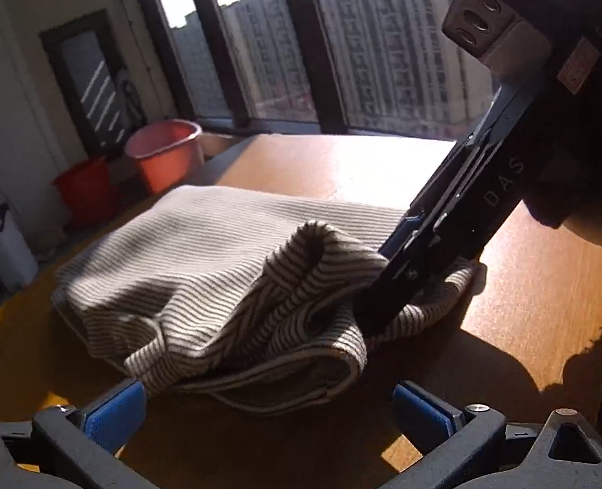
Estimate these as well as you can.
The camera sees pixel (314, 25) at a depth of 52 inches.
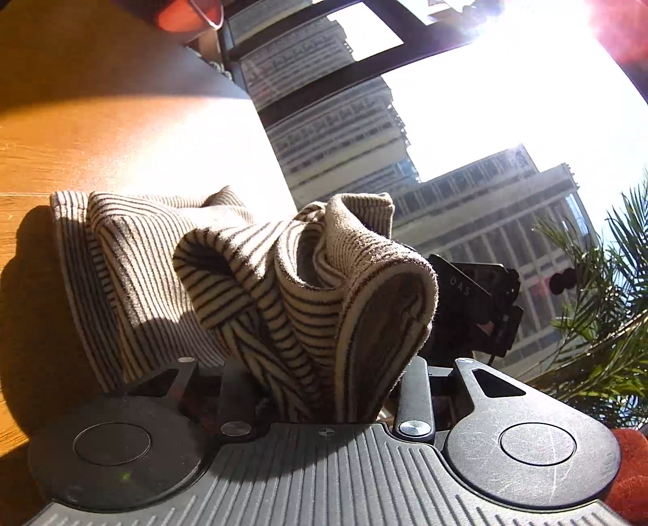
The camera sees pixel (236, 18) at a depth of 65 inches.
